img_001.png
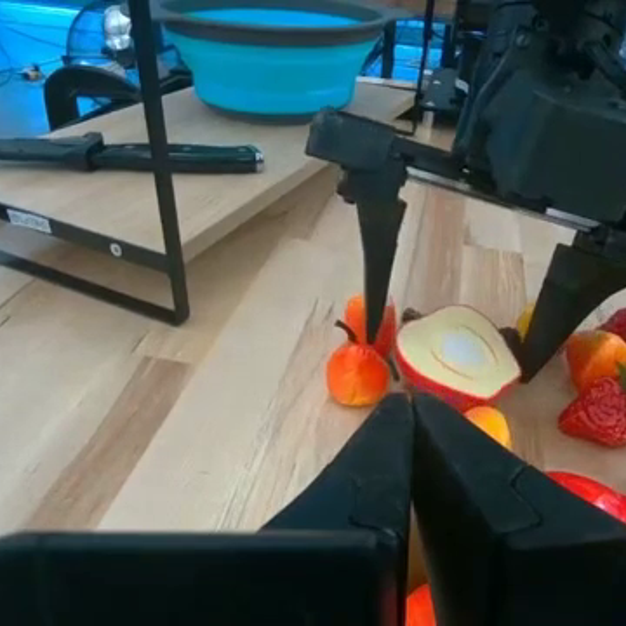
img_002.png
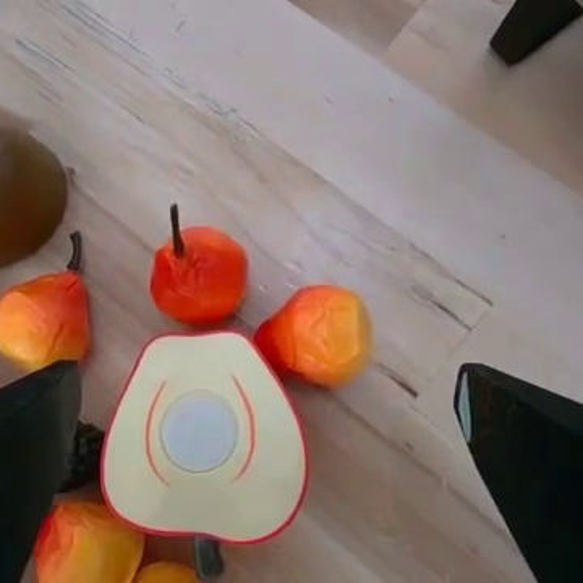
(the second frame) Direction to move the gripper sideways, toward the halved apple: left.
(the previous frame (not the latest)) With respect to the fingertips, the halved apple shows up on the right side of the frame.
